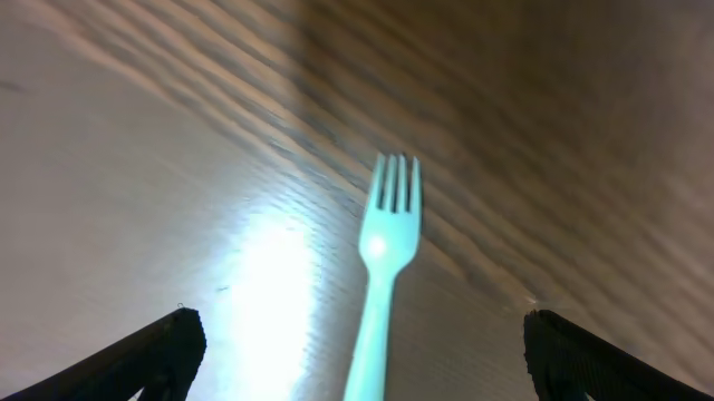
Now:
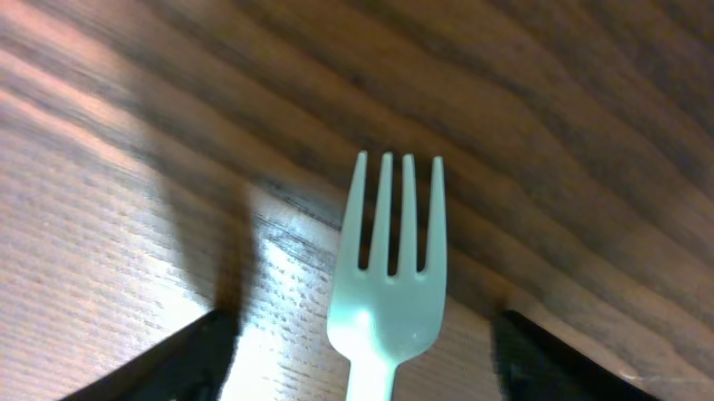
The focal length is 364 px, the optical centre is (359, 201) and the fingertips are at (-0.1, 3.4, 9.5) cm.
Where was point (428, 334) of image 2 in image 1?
[411, 249]
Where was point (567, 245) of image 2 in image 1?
[484, 210]
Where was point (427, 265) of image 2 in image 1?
[410, 209]
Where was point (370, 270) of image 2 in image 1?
[381, 210]
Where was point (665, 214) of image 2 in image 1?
[526, 190]
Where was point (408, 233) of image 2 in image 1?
[401, 193]
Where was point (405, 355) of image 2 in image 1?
[399, 265]
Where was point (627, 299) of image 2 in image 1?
[521, 244]
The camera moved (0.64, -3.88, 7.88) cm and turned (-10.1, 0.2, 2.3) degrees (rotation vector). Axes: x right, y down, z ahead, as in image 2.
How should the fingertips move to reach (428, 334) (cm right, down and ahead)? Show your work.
Same point in image 1: (411, 249)
Lens distortion: small
Corrected for the turn = (411, 249) rotated by (10.1, -0.2, -2.3) degrees = (410, 182)
Shift in y = 182 − 334 = -152 px
Pixels from centre = 182 − 201 = -19 px
Depth = (focal length × move down − pixels from centre × move ahead) ÷ shift = (364 × (-3.88) − (-19) × 7.88) ÷ (-152) = (-1412.32 − (-149.72)) ÷ (-152) = -1262.6 ÷ (-152) = 8.3 cm
Right of the camera = (x − centre x) × depth ÷ focal length = (428 − 359) × 8.3 ÷ 364 = 1.6 cm
Down from the camera = (y − centre y) × depth ÷ focal length = (334 − 201) × 8.3 ÷ 364 = 3.0 cm
From the fingertips = (right, down, depth) − fingertips = (1.6, 3.0, 8.3) − (-0.1, 3.4, 9.5) = (1.7, -0.4, -1.2) cm
Between the fingers? yes
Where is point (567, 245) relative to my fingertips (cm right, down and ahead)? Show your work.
Same point in image 1: (484, 210)
Lens distortion: small
Corrected for the turn = (484, 210) rotated by (10.1, -0.2, -2.3) degrees = (483, 140)
Shift in y = 140 − 245 = -105 px
Pixels from centre = 140 − 201 = -61 px
Depth = (focal length × move down − pixels from centre × move ahead) ÷ shift = (364 × (-3.88) − (-61) × 7.88) ÷ (-105) = (-1412.32 − (-480.68)) ÷ (-105) = -931.64 ÷ (-105) = 8.9 cm
Right of the camera = (x − centre x) × depth ÷ focal length = (567 − 359) × 8.9 ÷ 364 = 5.1 cm
Down from the camera = (y − centre y) × depth ÷ focal length = (245 − 201) × 8.9 ÷ 364 = 1.1 cm
From the fingertips = (right, down, depth) − fingertips = (5.1, 1.1, 8.9) − (-0.1, 3.4, 9.5) = (5.2, -2.3, -0.6) cm
Between the fingers? no
